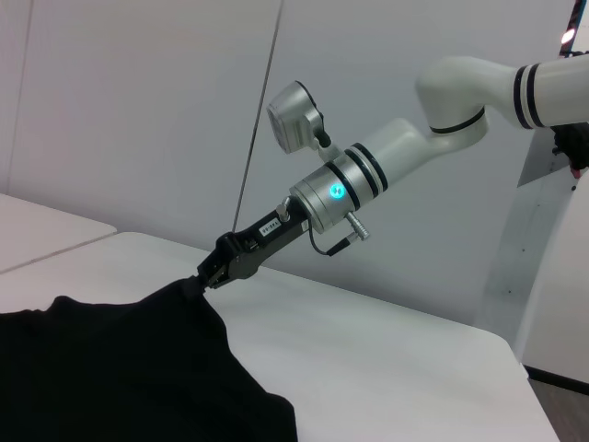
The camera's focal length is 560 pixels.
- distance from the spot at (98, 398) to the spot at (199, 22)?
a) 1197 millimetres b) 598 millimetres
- b
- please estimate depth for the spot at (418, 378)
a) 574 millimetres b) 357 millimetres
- a
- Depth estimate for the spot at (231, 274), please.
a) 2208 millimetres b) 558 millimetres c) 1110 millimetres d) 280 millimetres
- b
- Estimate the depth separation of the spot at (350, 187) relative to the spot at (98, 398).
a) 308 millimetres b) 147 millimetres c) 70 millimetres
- b
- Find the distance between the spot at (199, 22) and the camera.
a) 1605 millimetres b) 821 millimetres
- b
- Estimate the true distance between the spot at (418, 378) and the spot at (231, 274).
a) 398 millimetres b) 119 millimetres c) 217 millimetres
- c
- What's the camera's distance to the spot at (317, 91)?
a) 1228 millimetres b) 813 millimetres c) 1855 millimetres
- b
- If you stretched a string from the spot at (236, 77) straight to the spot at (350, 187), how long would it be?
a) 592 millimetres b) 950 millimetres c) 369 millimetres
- c
